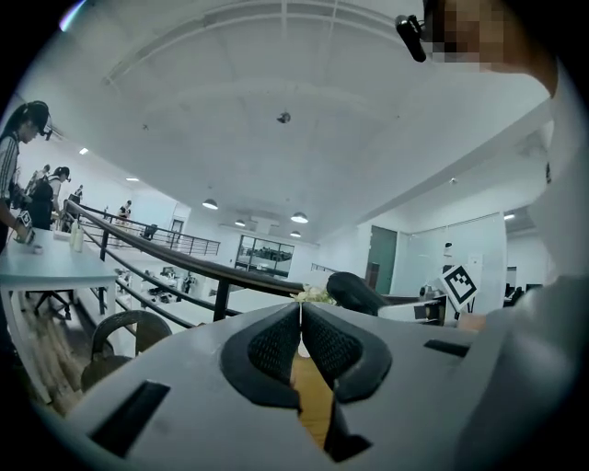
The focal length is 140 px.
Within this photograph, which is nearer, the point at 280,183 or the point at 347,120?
the point at 347,120

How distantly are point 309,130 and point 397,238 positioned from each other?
343.1 centimetres

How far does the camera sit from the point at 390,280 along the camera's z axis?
3174mm

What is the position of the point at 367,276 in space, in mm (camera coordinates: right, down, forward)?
(1146, 679, 2105)

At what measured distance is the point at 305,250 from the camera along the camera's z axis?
6.949 metres

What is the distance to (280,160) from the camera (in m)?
3.318

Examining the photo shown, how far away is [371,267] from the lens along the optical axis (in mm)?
2067

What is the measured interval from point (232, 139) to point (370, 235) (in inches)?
161.42

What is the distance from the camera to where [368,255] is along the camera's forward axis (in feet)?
10.541

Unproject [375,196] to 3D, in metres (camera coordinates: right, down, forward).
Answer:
(1.354, -0.679, 2.193)

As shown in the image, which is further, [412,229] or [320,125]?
[412,229]

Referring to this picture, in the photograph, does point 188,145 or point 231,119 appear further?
point 188,145

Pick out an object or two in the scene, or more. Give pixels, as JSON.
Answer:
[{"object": "case", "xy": [354, 293]}]

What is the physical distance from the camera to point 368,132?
2086 millimetres

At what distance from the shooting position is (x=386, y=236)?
10.939 ft

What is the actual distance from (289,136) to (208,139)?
2.014m

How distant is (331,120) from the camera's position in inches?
79.99

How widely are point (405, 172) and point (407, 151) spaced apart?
0.316 m
